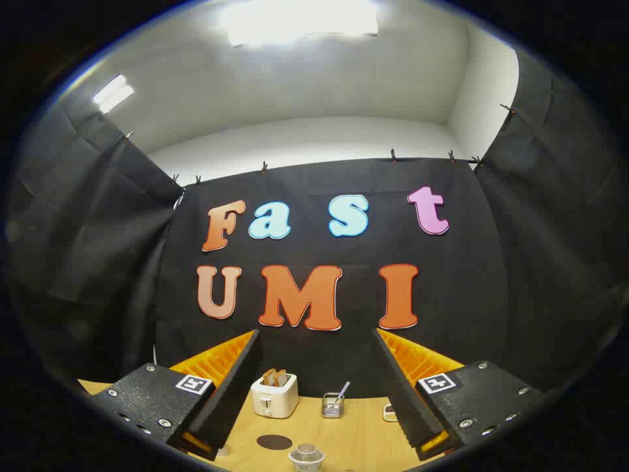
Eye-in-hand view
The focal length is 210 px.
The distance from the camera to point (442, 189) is 929 millimeters.
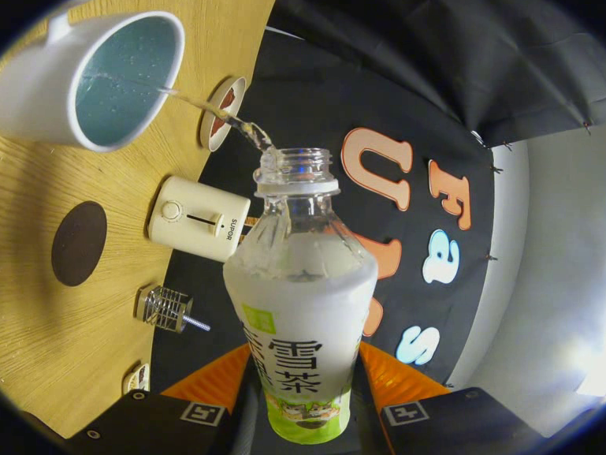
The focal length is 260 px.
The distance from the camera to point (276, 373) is 97 millimeters.
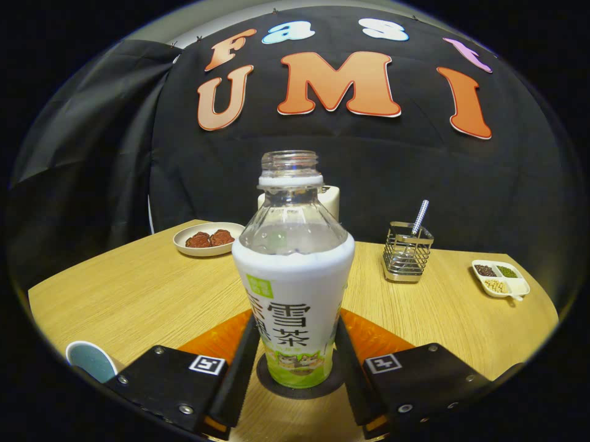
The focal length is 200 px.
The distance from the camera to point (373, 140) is 434 millimeters.
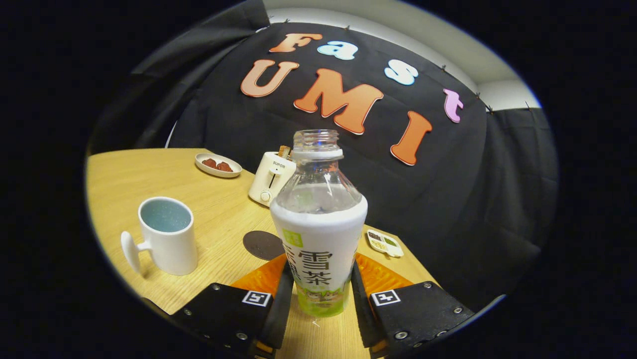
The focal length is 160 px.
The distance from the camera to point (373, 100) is 614 millimeters.
